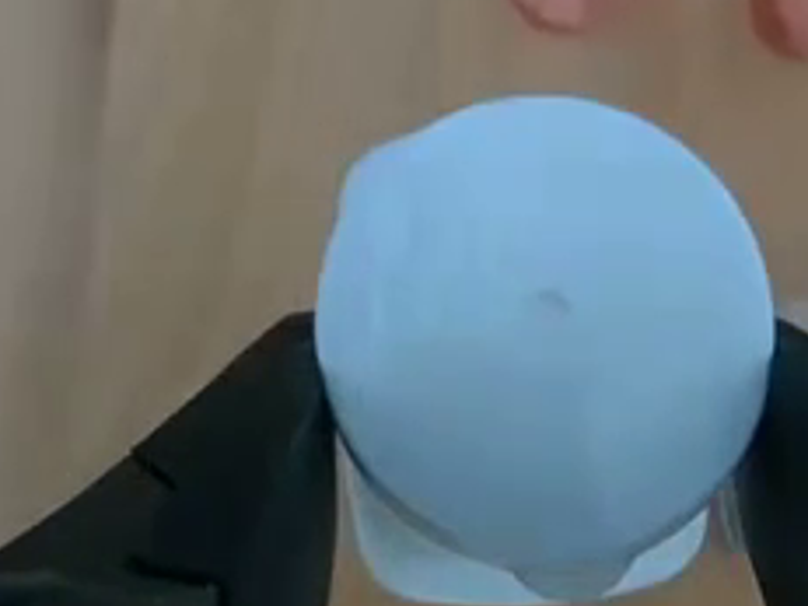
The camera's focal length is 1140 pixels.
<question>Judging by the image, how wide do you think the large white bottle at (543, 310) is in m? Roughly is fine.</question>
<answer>~0.04 m</answer>
